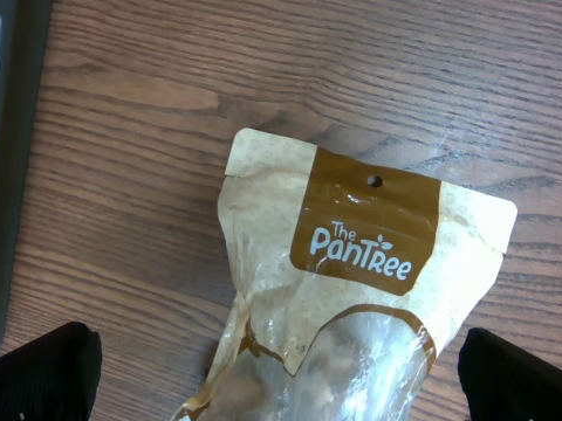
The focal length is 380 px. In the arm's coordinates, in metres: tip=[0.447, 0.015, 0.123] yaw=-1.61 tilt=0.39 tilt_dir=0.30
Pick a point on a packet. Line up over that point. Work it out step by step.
Packet: pixel (369, 243)
Where the gripper would land: (298, 265)
Offset right in the image: about 0.034 m
Offset up in the image: about 0.010 m
Image right, in the arm's axes = (cos(yaw), sin(yaw)) = (cos(-1.61), sin(-1.61)) = (-0.039, -0.999)
Image up, in the arm's axes = (-sin(yaw), cos(yaw)) = (0.999, -0.039)
Move = offset right * image right + offset up * image up = 0.034 * (-0.039, -0.999) + 0.010 * (0.999, -0.039) = (0.009, -0.034) m
Goal = tip + move = (0.447, 0.015) + (0.009, -0.034) = (0.456, -0.019) m
Length of the move = sqrt(0.009^2 + (-0.034)^2) = 0.035 m
Lined up to begin with (within 0.02 m)? 0.035 >= 0.02, so no
